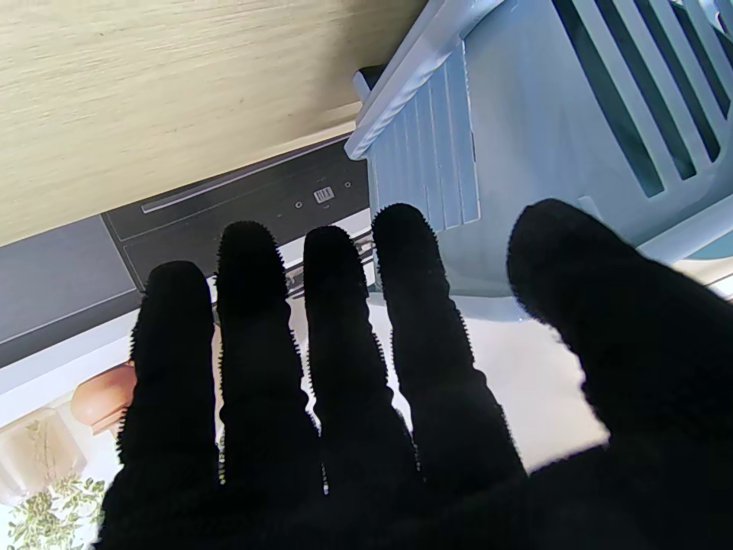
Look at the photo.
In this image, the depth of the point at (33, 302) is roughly 43 centimetres.
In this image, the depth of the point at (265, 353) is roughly 9 centimetres.
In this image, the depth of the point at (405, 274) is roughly 11 centimetres.
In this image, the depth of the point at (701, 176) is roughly 19 centimetres.
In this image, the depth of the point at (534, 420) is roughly 67 centimetres.
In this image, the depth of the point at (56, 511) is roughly 42 centimetres.
